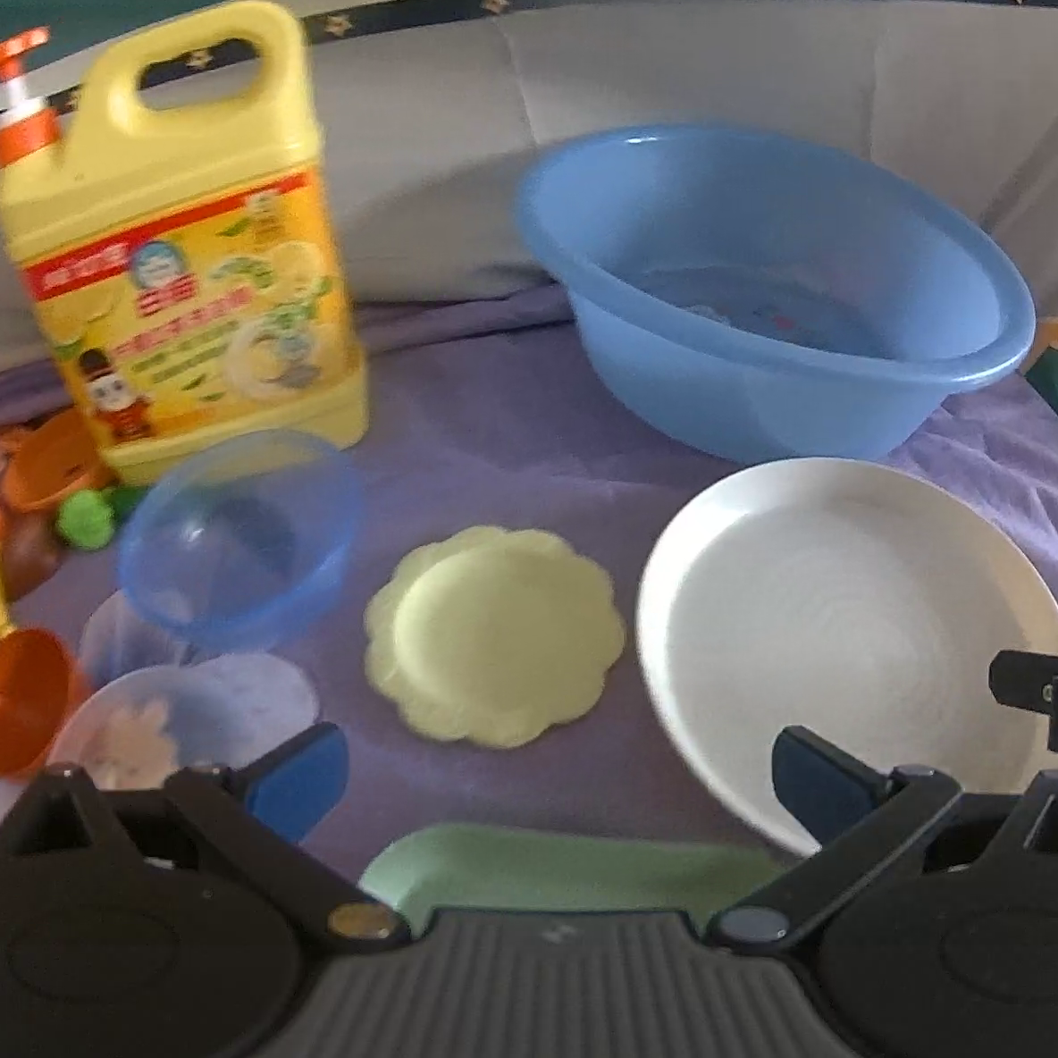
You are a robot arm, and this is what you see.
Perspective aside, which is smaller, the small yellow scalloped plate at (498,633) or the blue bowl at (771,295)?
small yellow scalloped plate

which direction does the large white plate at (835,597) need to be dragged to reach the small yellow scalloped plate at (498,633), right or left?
left

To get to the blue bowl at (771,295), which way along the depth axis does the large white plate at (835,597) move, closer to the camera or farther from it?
farther

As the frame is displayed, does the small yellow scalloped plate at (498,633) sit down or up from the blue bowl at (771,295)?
down

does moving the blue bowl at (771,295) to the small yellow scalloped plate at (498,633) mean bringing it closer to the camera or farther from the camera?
closer

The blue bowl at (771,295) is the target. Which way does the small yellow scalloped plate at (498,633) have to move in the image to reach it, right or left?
right

